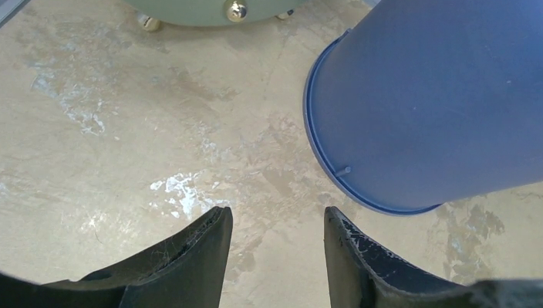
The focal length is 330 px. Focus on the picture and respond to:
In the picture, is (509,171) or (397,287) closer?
(397,287)

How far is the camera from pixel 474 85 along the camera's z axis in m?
0.197

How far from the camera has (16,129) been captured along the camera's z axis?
0.301m

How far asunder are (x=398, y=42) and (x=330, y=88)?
0.349ft

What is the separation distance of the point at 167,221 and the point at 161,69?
0.154 m

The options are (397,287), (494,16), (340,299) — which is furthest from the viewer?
(494,16)

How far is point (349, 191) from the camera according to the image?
0.367 meters

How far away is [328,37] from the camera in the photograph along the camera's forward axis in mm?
420

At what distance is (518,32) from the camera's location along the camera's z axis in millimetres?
167

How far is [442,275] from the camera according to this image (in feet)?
1.255

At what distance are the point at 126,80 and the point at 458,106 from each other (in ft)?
0.977

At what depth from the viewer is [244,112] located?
36.4 centimetres

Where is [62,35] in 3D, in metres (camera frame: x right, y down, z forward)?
(-0.201, -0.114, 0.331)

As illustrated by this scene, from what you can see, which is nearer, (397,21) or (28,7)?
(397,21)

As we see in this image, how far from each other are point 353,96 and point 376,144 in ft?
0.161

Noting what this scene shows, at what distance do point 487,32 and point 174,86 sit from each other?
0.914 feet

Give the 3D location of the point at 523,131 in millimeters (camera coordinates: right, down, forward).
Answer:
(156, -14, 194)

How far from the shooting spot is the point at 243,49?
38.1 centimetres

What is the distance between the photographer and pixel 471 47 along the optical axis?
0.190 m

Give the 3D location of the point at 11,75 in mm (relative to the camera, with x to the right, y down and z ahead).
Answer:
(-232, -70, 311)

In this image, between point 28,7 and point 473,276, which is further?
point 473,276

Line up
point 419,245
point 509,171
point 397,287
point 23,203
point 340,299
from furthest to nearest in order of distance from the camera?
point 419,245
point 23,203
point 509,171
point 340,299
point 397,287

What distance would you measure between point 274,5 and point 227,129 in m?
0.137
